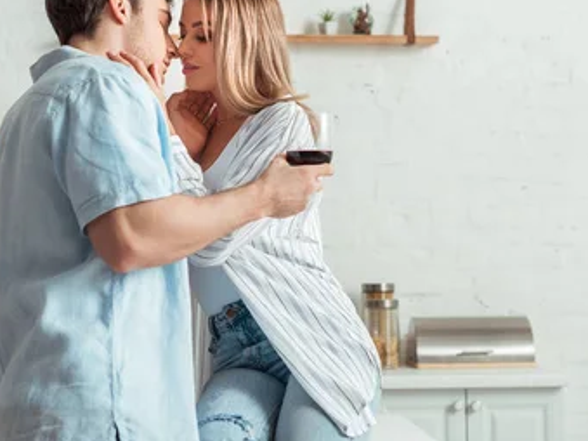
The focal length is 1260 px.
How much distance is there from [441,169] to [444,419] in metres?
0.95

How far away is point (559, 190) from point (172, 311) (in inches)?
116

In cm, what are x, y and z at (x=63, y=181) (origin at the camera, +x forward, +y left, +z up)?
(175, 32, 5)

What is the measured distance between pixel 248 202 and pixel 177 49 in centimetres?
81

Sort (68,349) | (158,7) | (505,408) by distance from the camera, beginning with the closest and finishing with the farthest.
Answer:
(68,349)
(158,7)
(505,408)

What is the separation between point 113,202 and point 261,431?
0.61m

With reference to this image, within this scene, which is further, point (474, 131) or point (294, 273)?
point (474, 131)

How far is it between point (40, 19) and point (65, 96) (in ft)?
9.25

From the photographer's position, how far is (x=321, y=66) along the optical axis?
4.48 metres

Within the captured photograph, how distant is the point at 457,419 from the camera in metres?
4.02

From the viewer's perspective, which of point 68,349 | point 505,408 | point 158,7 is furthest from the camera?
point 505,408

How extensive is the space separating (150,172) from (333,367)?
0.61 meters

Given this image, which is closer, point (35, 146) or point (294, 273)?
point (35, 146)

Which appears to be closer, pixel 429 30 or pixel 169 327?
pixel 169 327

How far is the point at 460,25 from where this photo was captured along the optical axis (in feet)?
14.8

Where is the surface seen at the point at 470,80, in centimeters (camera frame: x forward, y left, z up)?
(450, -63, 50)

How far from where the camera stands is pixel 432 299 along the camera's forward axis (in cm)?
448

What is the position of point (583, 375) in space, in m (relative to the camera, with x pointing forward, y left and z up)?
(4.49, -1.03, -0.55)

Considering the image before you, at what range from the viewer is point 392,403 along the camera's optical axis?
401 centimetres

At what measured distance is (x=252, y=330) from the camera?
7.60ft

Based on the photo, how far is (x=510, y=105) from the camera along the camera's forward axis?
451 centimetres

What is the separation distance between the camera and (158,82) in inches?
84.9

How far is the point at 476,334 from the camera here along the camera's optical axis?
4.20 metres
